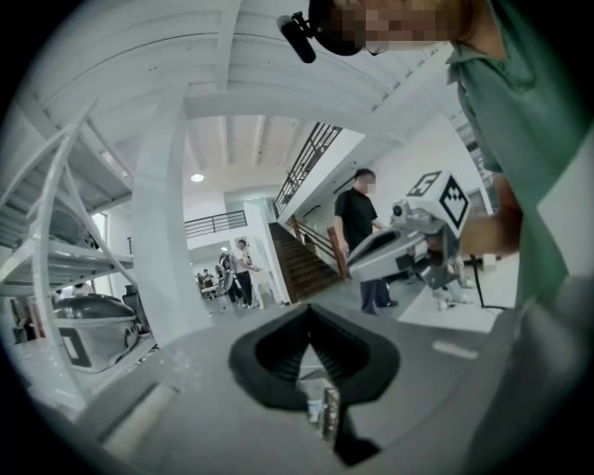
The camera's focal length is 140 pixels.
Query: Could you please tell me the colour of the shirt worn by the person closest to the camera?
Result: The person closest to the camera is wearing a green shirt.
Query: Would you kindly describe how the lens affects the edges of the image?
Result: The wide fisheye lens curves the scene and leaves the corners of the image black.
Query: depth from camera for the dark staircase at pixel (302, 263)
(Unit: cm) Format: JSON
Result: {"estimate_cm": 385}
Query: Would you say the spot at pixel (373, 198) is behind the spot at pixel (252, 113), depth-wise, from the camera's view? Format: JSON
Result: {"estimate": true}
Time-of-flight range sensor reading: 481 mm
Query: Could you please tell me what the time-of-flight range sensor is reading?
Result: The time-of-flight range sensor is reading 481 mm.
Query: Checking: how far is the dark staircase at pixel (302, 263) from the spot at pixel (373, 198), in cm? Format: JSON
Result: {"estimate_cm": 264}
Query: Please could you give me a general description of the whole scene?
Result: This is a bright indoor space with white walls, a high ceiling, metal shelving on the left and a staircase in the background. Someone stands very close to the camera on the right, near a device carrying black-and-white square markers, while other people stand further back. Dark gripper fingers are visible at the bottom centre.
